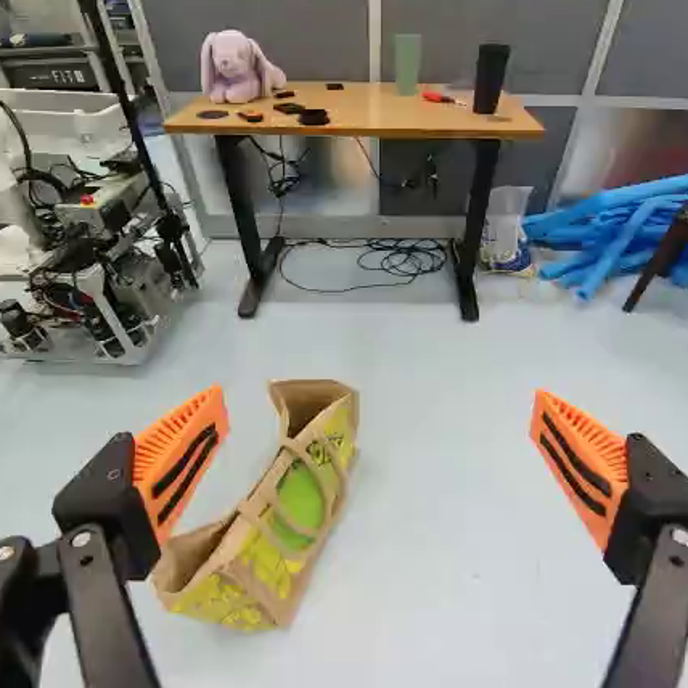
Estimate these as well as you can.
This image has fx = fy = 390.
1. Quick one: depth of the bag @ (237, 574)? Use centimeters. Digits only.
61.4
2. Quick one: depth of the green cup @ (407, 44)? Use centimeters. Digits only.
116.6
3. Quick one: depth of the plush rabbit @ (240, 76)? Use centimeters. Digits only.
105.5
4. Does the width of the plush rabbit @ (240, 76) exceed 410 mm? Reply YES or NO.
NO
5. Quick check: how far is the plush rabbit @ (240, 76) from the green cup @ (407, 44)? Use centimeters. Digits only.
51.1
